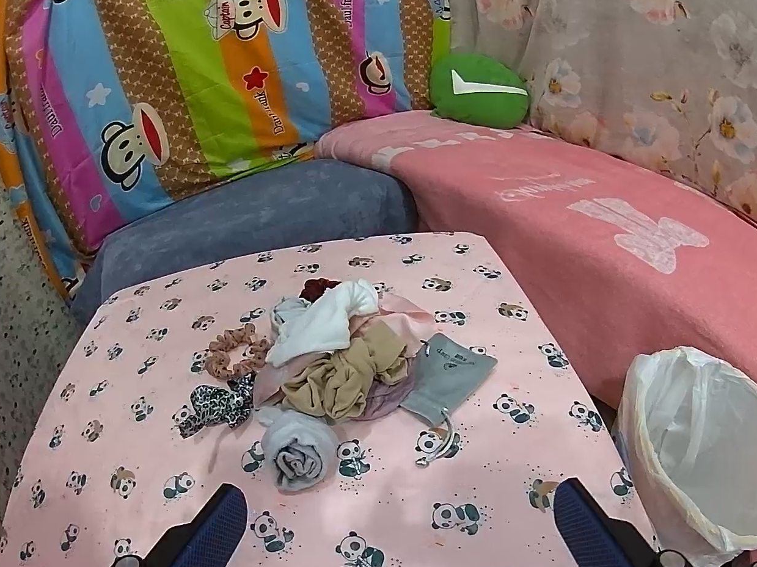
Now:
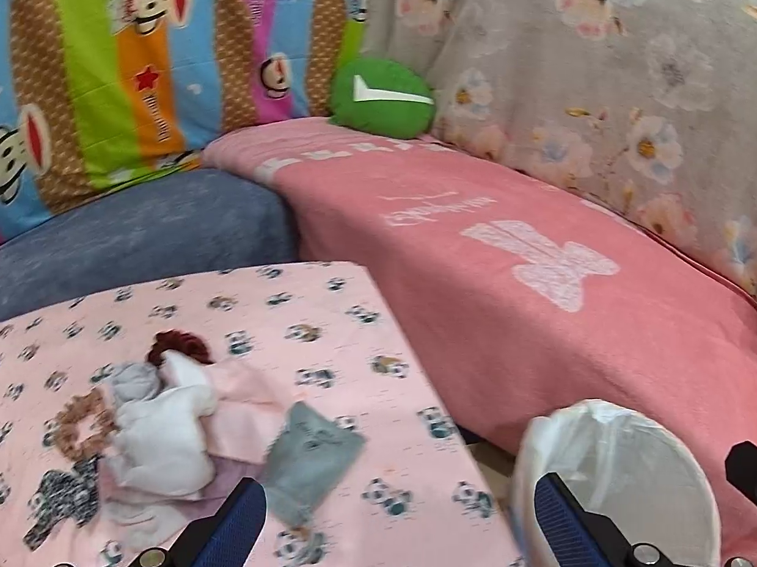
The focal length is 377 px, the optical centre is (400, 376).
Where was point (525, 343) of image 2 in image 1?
[627, 301]
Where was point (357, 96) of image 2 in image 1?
[455, 89]
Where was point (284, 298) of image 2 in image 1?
[416, 258]
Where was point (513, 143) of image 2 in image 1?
[606, 129]
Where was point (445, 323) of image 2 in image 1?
[557, 286]
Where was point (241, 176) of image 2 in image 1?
[358, 164]
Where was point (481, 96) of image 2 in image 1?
[571, 85]
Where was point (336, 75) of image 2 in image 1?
[432, 71]
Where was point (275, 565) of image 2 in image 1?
[416, 456]
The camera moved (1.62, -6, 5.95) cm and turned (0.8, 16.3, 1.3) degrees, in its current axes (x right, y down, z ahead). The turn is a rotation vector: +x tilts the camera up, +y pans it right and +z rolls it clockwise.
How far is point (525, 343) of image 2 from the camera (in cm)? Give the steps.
Same point in image 1: (627, 301)
Lens distortion: too large to triangulate
Depth ≈ 44.5 cm
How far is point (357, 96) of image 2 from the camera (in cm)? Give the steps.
Same point in image 1: (455, 89)
Lens distortion: too large to triangulate
Depth ≈ 93.3 cm
